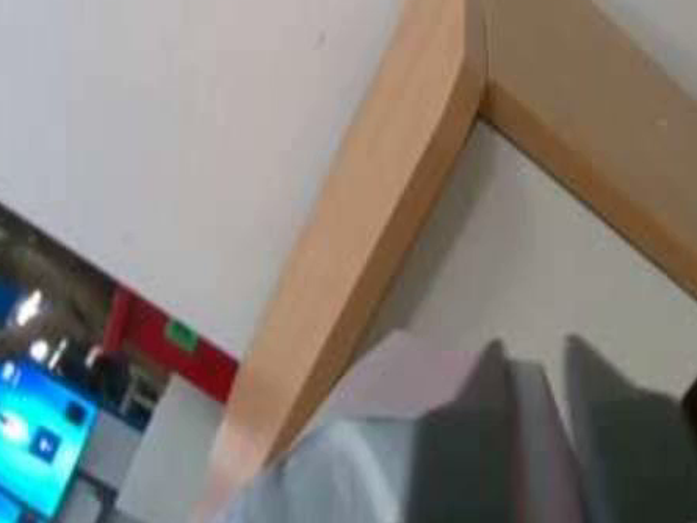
**What is the distance between the camera and the point at x=50, y=160? Answer in a sentence.**
I'd say 76.3 cm.

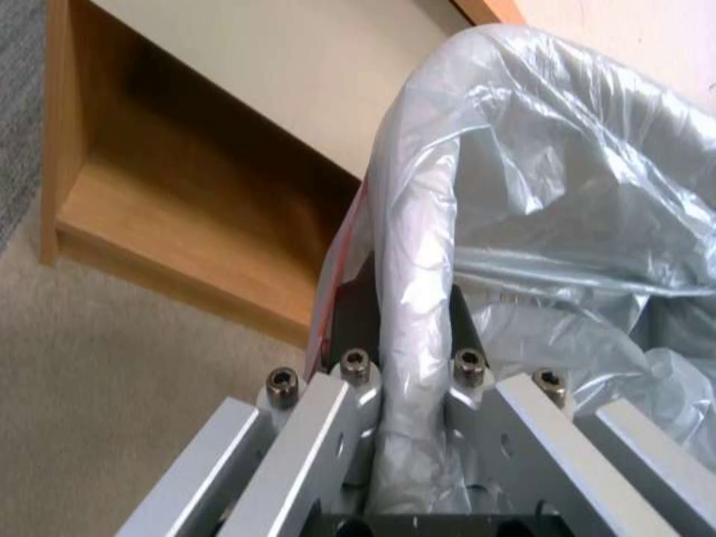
**What is the distance between the camera and the point at x=18, y=362? Answer in a sentence.**
I'd say 37.2 cm.

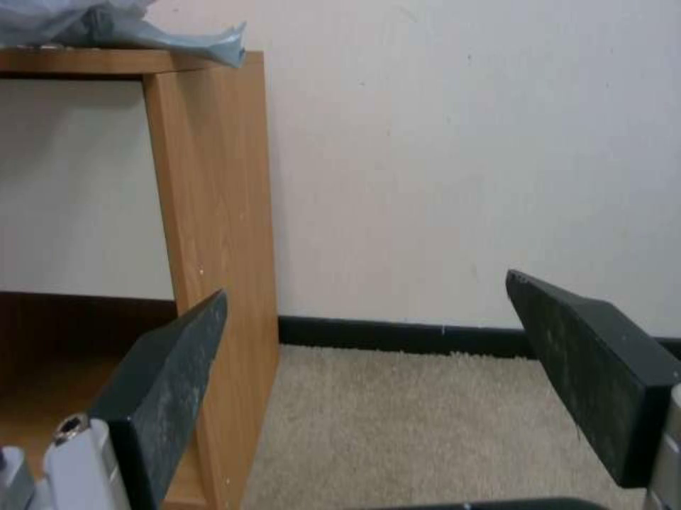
**What is the distance between the camera and the point at x=281, y=336? Answer in a sentence.**
I'd say 77.6 cm.

